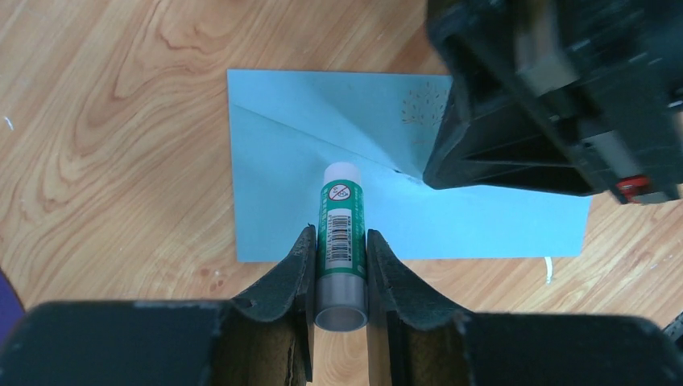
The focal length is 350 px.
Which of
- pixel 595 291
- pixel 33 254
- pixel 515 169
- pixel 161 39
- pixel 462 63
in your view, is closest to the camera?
pixel 462 63

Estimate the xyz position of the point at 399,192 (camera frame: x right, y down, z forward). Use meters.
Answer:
(0.030, -0.002, 0.208)

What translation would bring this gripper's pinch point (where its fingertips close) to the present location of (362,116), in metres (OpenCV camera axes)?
(0.010, -0.063, 0.047)

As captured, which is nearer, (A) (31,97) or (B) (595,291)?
(A) (31,97)

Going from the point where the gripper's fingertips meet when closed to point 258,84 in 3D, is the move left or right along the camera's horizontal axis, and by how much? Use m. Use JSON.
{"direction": "left", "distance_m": 0.047}

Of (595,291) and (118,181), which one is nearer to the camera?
(118,181)

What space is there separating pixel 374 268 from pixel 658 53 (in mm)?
86

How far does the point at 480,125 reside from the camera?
12.9 centimetres

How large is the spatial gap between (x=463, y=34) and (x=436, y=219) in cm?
14.9

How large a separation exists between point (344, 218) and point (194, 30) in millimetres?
131

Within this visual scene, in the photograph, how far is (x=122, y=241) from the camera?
0.203 metres

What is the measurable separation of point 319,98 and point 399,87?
0.045 m

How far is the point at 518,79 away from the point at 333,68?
123 millimetres

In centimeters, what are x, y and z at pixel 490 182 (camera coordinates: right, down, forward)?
(6.8, -0.6, 16.5)

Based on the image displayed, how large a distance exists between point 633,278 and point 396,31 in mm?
230

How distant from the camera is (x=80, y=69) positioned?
0.589 feet

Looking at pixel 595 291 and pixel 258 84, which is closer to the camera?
pixel 258 84

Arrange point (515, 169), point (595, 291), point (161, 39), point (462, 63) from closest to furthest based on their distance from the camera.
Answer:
point (462, 63)
point (515, 169)
point (161, 39)
point (595, 291)

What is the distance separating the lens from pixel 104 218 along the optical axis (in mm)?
199

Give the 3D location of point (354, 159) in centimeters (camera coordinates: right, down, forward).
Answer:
(0.4, -2.1, 20.1)

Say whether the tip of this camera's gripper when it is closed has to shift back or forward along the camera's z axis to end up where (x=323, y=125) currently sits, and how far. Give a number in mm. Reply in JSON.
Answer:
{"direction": "forward", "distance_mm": 46}

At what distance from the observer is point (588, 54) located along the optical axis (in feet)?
0.210

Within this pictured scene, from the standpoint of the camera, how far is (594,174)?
10.7cm

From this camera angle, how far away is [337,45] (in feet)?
0.614

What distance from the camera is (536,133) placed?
130 mm

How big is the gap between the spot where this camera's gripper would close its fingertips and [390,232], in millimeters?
70

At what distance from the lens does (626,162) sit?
99 mm
